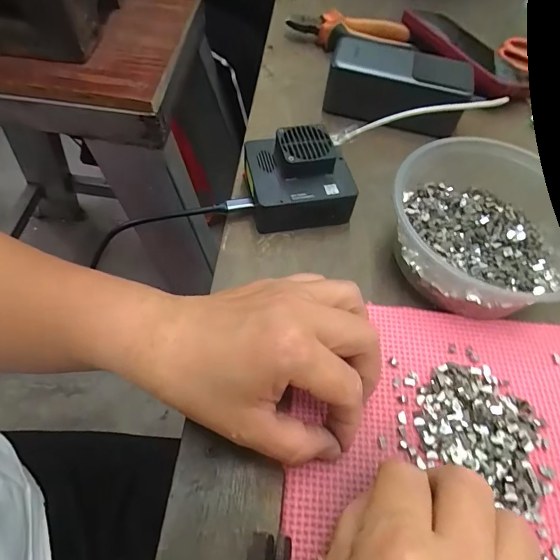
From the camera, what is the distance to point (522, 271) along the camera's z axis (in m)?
0.283

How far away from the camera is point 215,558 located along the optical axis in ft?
0.667

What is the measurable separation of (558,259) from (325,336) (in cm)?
19.7

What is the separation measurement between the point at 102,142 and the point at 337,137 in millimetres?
331

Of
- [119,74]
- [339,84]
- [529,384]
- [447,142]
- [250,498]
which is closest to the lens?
[250,498]

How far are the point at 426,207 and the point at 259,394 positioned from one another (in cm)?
20.6

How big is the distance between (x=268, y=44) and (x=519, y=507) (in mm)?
495

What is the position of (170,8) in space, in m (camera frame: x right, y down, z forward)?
(-0.164, -0.405, 0.591)

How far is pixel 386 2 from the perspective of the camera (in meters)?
0.573

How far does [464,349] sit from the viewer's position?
0.257m

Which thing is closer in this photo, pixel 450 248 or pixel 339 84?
pixel 450 248

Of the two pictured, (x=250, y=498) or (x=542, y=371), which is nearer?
(x=250, y=498)

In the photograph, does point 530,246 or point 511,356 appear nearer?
point 511,356

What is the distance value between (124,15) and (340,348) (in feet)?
1.896

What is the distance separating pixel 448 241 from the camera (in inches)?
12.06

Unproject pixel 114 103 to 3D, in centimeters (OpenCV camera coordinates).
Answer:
(-18.9, -20.2, 45.4)

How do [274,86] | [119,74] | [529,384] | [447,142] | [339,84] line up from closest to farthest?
[529,384]
[447,142]
[339,84]
[274,86]
[119,74]

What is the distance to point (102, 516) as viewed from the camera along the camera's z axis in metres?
0.369

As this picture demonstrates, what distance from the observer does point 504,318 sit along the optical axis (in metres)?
0.274

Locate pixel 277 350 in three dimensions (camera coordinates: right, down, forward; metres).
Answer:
(-0.001, 0.031, 0.177)

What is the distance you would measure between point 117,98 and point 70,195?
2.420 feet

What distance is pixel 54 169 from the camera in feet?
3.322

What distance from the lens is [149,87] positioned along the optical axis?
459 millimetres
